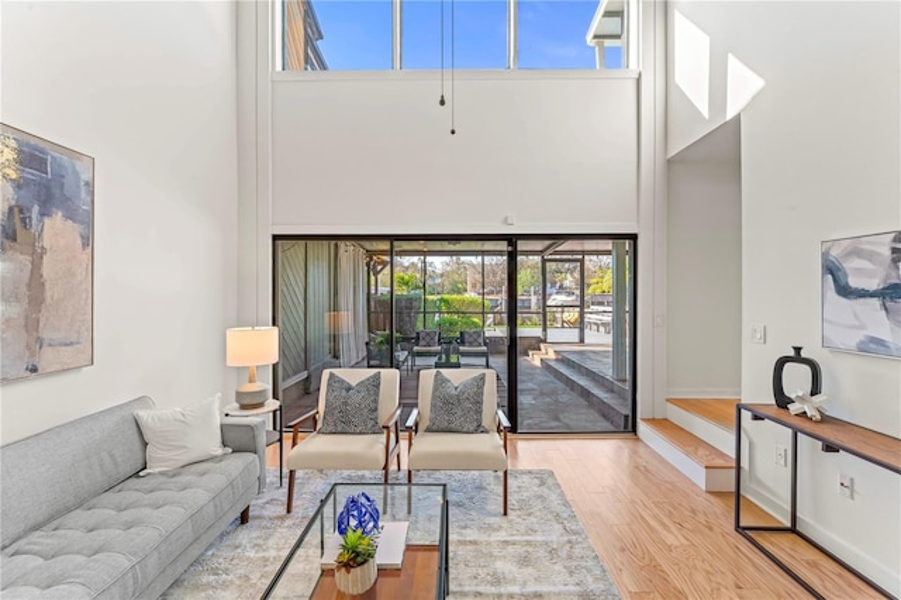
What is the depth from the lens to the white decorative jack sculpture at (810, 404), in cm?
254.8
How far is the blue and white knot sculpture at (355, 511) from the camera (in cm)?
184.8
